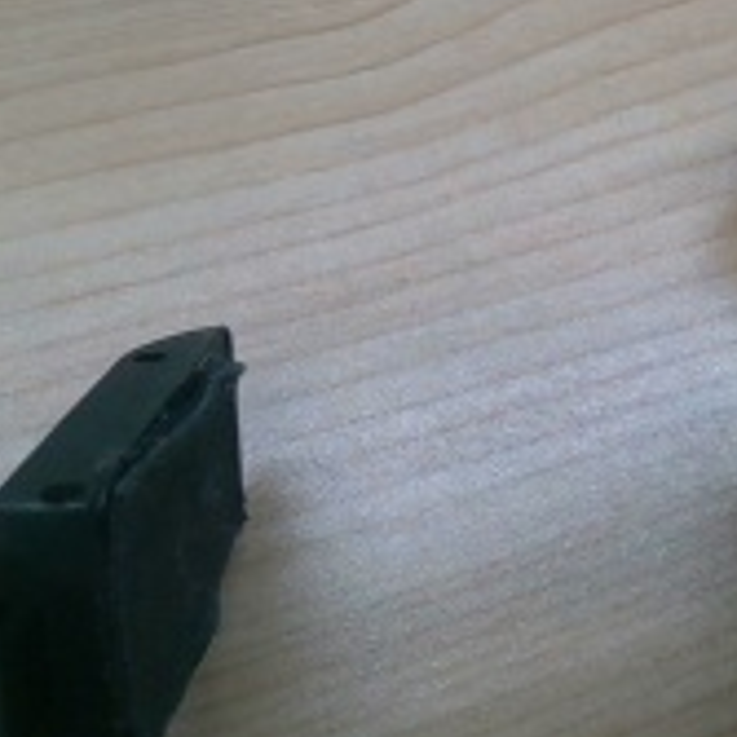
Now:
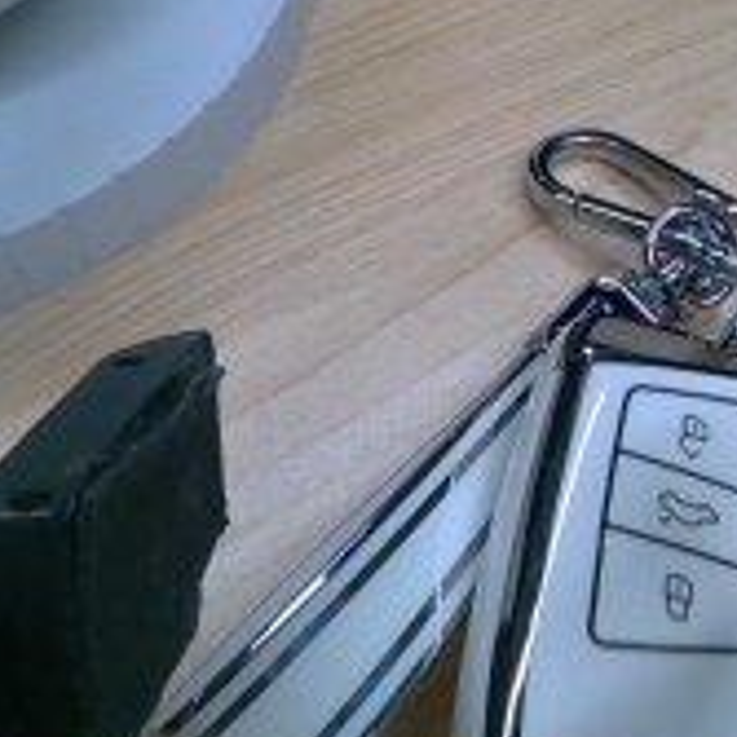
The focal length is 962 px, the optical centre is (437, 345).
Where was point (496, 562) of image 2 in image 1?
out of view
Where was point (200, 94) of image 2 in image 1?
out of view
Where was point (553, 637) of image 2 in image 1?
out of view
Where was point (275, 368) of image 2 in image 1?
out of view
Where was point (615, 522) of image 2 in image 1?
out of view
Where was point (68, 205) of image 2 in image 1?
out of view
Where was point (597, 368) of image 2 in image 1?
out of view
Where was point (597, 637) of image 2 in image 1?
out of view
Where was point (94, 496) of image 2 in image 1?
on the gripper
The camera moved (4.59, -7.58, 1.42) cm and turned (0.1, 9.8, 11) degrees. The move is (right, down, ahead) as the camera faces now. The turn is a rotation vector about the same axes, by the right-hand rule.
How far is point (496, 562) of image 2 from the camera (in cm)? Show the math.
Match in image 1: out of view, so can't triangulate
Depth by eye ~ 11.3 cm
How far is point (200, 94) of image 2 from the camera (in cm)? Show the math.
Match in image 1: out of view, so can't triangulate
Depth by eye ~ 15.8 cm
